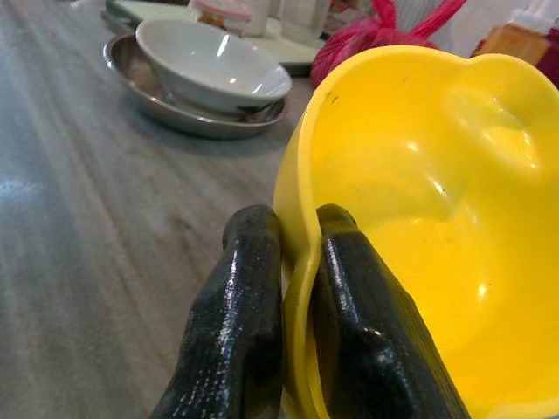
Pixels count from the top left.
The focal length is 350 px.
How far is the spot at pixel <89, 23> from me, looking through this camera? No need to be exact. About 48 centimeters.
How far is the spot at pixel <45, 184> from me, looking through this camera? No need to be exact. About 22 centimeters.
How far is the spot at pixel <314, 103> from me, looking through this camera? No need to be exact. About 9 centimeters.
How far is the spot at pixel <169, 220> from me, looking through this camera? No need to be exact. About 22 centimeters.
